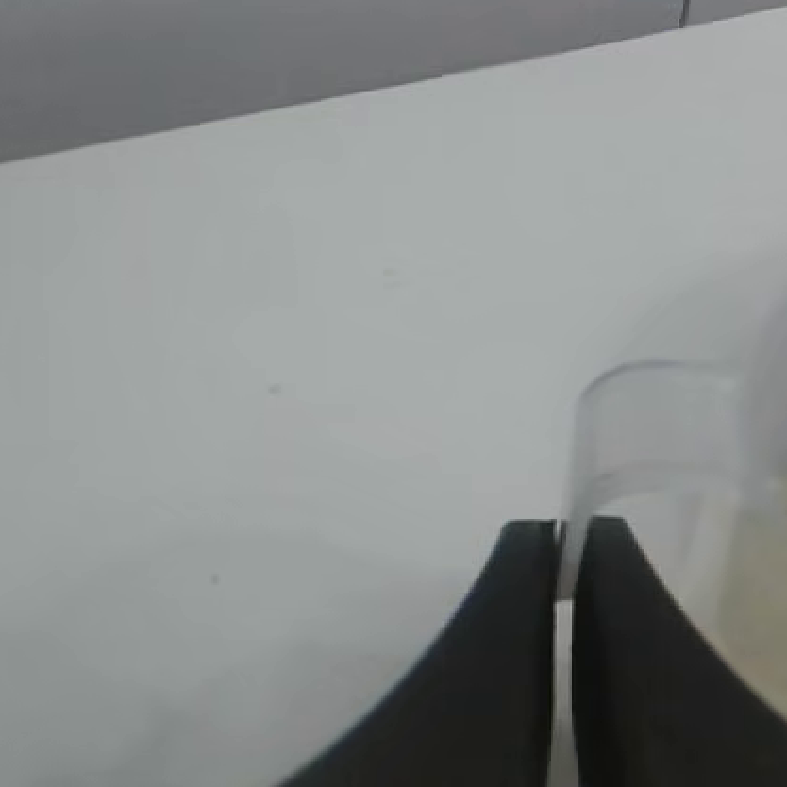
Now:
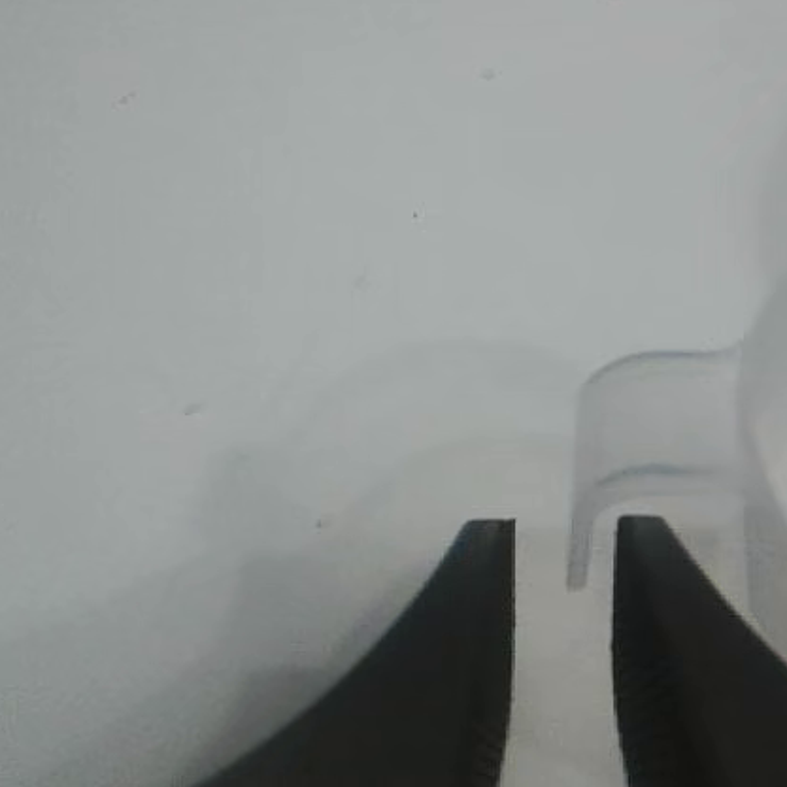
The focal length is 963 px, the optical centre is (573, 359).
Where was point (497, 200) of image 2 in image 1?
[353, 560]
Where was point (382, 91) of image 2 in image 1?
[198, 446]
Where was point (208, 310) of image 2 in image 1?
[28, 776]
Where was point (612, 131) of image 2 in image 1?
[458, 455]
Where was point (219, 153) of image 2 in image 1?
[11, 557]
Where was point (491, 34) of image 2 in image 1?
[308, 362]
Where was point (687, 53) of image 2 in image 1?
[514, 358]
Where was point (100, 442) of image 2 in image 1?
out of view
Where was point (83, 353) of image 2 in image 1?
out of view
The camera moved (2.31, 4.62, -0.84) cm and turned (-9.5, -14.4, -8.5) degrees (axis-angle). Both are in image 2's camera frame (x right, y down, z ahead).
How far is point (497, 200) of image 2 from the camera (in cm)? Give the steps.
Match in image 1: (353, 560)
Lens distortion: small
Corrected for the turn = (353, 560) rotated by (9.5, 14.4, 8.5) degrees = (586, 379)
Shift in y = 379 - 200 = 179 px
Pixels from centre = 379 - 359 = 20 px
Depth = (focal length · move down - pixels from centre · move ahead) / shift = (963 · 4.62 - 20 · (-0.84)) / 179 = (4449.06 - (-16.8)) / 179 = 4465.86 / 179 = 24.9 cm
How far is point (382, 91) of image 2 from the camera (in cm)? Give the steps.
Match in image 1: (198, 446)
Lens distortion: small
Corrected for the turn = (198, 446) rotated by (9.5, 14.4, 8.5) degrees = (459, 250)
Shift in y = 250 - 91 = 159 px
Pixels from centre = 250 - 359 = -109 px
Depth = (focal length · move down - pixels from centre · move ahead) / shift = (963 · 4.62 - (-109) · (-0.84)) / 159 = (4449.06 - 91.56) / 159 = 4357.5 / 159 = 27.4 cm
